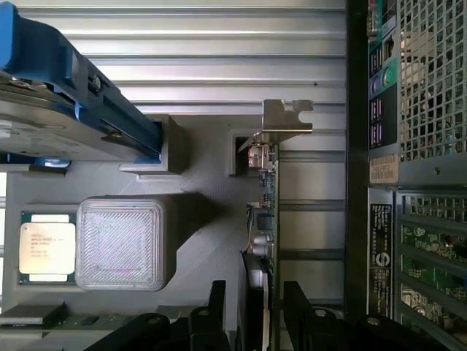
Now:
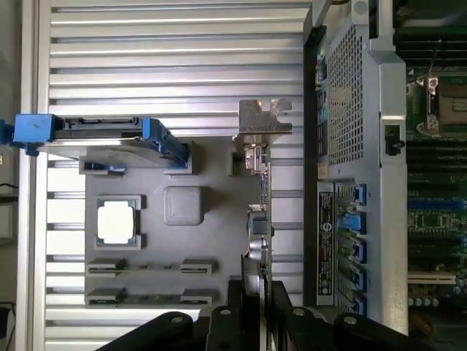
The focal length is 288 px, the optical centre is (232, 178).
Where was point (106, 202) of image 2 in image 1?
[34, 216]
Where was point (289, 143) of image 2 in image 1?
[322, 129]
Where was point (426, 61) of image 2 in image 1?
out of view
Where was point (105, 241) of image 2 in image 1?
[31, 278]
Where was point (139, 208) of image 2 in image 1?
hidden
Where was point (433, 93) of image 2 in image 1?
out of view
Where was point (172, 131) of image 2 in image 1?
[144, 107]
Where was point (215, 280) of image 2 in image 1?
hidden
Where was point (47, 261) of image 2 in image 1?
out of view
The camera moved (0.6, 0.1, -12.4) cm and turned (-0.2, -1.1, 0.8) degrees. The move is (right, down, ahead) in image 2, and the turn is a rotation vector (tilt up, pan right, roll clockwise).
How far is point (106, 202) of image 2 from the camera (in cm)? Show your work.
Same point in image 1: (34, 216)
Lens distortion: small
Corrected for the turn = (34, 216) rotated by (0.2, 1.1, -0.8) degrees = (43, 217)
Shift in x = 43 - 106 = -63 px
Pixels from centre = 43 - 232 = -189 px
Depth = (focal length * move right - pixels from centre * move ahead) / shift = (288 * 0.6 - (-189) * (-12.4)) / (-63) = (172.8 - 2343.6) / (-63) = -2170.8 / (-63) = 34.5 cm
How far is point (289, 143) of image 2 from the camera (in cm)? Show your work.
Same point in image 1: (322, 129)
Lens distortion: small
Corrected for the turn = (322, 129) rotated by (0.2, 1.1, -0.8) degrees = (327, 126)
Shift in x = 327 - 289 = 38 px
Pixels from centre = 327 - 232 = 95 px
Depth = (focal length * move right - pixels from centre * move ahead) / shift = (288 * 0.6 - 95 * (-12.4)) / 38 = (172.8 - (-1178)) / 38 = 1350.8 / 38 = 35.5 cm
